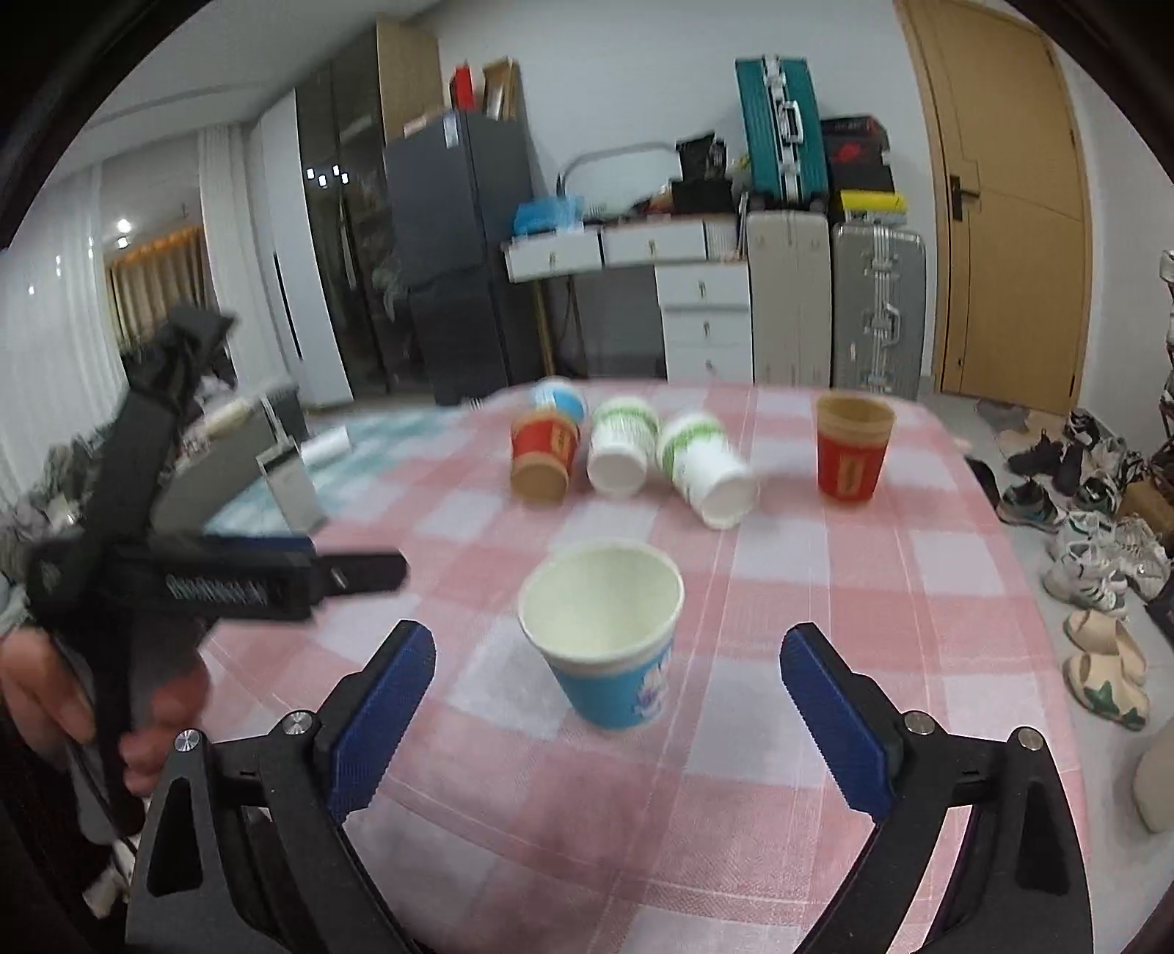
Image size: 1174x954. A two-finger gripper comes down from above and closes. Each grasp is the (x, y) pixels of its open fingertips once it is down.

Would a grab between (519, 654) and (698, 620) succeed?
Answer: Yes

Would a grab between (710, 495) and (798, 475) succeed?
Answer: No

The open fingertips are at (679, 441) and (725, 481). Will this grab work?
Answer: No

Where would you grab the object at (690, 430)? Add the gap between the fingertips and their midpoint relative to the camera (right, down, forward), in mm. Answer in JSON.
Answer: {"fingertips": [[652, 473], [745, 456]], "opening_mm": 86, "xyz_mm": [83, -35, 380]}

